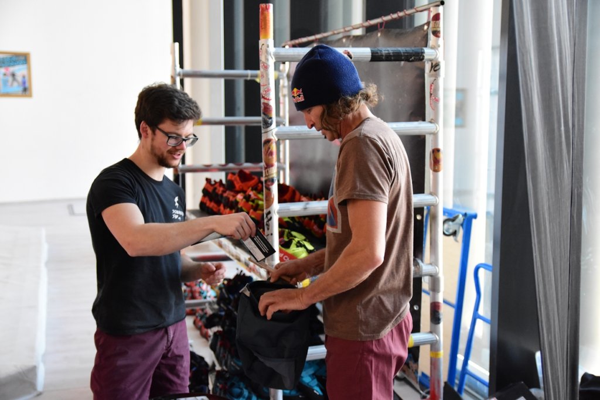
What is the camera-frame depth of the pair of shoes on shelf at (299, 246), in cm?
263.5
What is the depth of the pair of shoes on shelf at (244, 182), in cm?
389.1
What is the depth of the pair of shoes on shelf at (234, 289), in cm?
341.4
